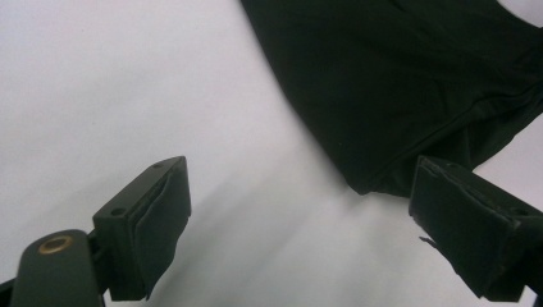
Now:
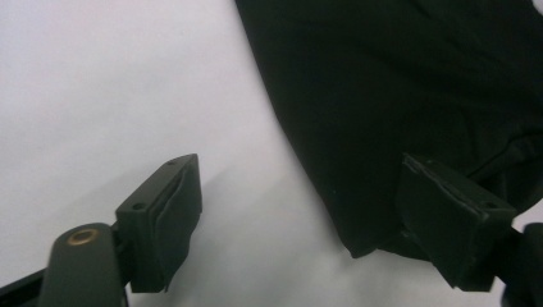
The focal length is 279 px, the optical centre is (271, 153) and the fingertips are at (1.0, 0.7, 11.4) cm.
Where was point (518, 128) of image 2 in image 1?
[479, 93]
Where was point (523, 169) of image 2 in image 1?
[482, 126]
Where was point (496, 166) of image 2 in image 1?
[462, 123]
